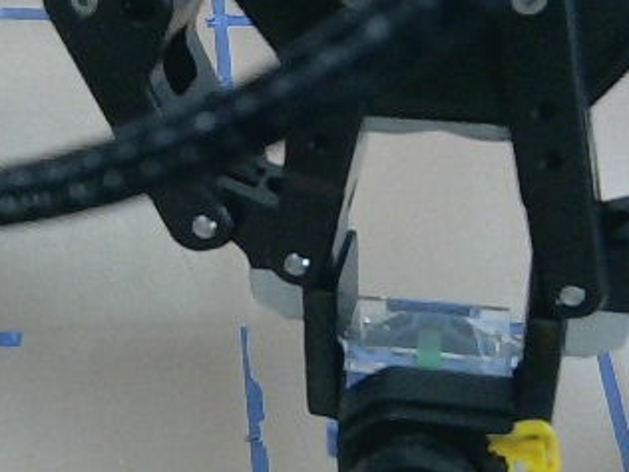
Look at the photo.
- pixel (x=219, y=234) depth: 7.0 in
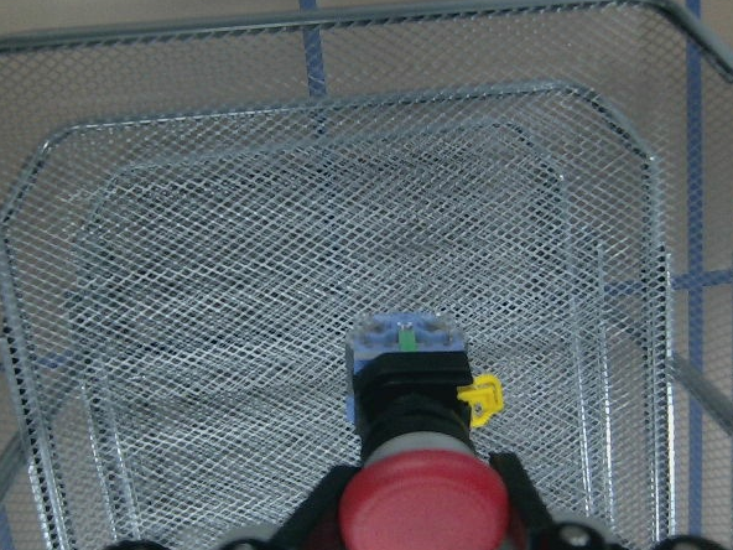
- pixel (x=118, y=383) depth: 13.1 in
